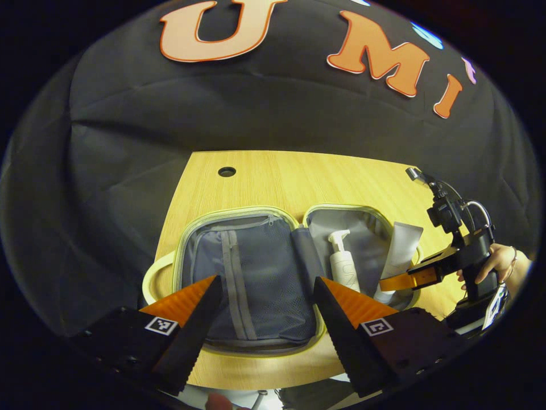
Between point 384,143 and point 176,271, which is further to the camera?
point 384,143

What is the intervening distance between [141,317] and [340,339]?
4.33 inches

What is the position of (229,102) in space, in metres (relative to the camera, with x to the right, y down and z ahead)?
(-0.124, -0.341, 0.442)

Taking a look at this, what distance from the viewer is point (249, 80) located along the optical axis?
38.1 centimetres

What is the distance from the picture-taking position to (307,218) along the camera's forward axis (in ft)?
1.30

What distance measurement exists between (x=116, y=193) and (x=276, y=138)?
66.9 centimetres

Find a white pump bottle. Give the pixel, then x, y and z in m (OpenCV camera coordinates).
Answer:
(343, 265), at (0.138, 0.133, 0.320)

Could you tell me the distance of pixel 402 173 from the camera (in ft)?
2.37

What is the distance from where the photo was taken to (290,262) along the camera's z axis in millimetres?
318

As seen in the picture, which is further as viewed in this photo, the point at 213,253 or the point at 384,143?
the point at 384,143

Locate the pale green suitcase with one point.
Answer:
(172, 267)

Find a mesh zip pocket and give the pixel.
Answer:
(246, 273)

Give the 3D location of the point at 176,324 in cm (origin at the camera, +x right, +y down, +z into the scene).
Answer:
(-4.7, 6.6, 6.2)

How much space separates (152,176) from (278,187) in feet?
1.62

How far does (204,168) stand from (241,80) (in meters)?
0.35

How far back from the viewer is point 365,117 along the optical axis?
1.630 feet

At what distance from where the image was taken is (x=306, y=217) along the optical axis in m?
0.37

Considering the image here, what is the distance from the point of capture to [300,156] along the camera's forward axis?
27.35 inches

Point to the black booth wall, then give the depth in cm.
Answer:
(274,114), 51.1 cm

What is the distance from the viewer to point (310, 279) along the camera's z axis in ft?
0.88
